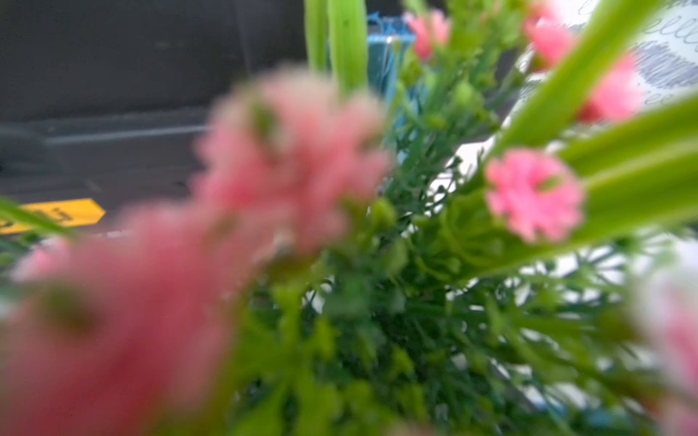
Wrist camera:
Input: Looking at this photo, is the spot at (421, 391) or the spot at (253, 359) farther from where the picture was taken? Format: JSON
Output: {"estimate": "spot at (421, 391)"}
Input: Distance, the spot at (265, 352) to the spot at (457, 407) (meters)? Format: JSON
Output: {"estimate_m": 0.05}
Input: In this picture, how far from the camera is the spot at (457, 407) (meters)? Format: JSON
Output: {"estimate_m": 0.06}
Input: what is distance between the spot at (435, 376) and the spot at (273, 348)
Answer in meters. Format: JSON
Output: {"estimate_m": 0.05}
Input: The spot at (435, 376) — depth (meters)? Format: JSON
Output: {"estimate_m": 0.07}
Input: Compute the depth of the spot at (273, 348) in camera coordinates. Answer in meters. Format: JSON
Output: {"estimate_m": 0.05}
Input: Estimate depth: the spot at (265, 352). Answer in meters. Format: JSON
Output: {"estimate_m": 0.05}
